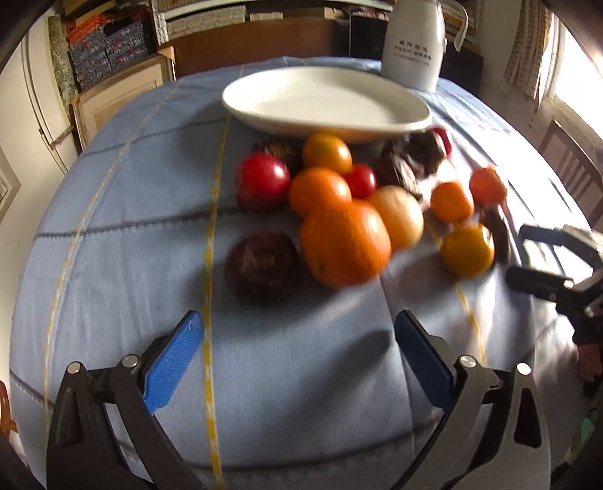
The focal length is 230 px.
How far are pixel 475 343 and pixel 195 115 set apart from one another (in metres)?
0.393

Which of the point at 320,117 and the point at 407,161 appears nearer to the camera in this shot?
the point at 407,161

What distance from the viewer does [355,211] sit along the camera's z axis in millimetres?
102

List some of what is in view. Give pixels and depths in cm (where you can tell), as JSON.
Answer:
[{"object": "large orange", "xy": [343, 245], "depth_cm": 9.9}, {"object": "empty white oval plate", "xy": [325, 97], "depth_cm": 27.7}, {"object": "dark wrinkled fruit", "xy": [262, 265], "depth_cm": 11.5}, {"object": "wooden chair", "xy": [568, 151]}, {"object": "white thermos jug", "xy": [412, 45]}]

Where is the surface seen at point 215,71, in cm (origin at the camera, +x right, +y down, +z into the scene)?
(-21.1, -45.0, 43.7)

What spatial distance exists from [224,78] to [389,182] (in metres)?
0.454

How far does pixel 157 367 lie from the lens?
63 millimetres

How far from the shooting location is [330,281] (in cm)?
11.1

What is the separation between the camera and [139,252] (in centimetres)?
14.3

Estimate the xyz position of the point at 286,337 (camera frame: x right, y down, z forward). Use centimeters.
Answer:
(-0.6, 4.6, 11.3)

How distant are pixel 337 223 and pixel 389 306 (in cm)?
6.0

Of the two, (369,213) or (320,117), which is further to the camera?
(320,117)

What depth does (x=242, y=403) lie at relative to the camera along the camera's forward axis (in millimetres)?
93

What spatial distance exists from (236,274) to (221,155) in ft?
0.474

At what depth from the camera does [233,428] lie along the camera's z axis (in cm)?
8.4

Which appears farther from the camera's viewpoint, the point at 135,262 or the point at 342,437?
the point at 135,262

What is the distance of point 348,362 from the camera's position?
105 mm

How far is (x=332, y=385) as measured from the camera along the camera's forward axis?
0.324ft
